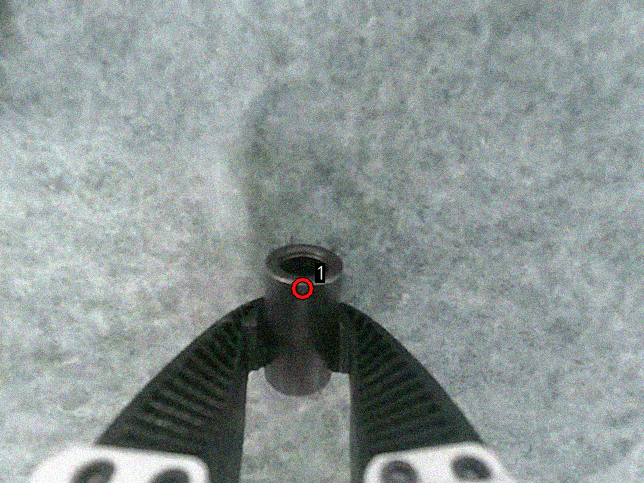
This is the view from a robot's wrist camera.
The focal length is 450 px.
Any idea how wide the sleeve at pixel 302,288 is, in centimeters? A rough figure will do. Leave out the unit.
2
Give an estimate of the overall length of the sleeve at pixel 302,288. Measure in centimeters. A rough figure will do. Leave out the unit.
4
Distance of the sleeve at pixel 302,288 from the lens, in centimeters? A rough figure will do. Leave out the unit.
10
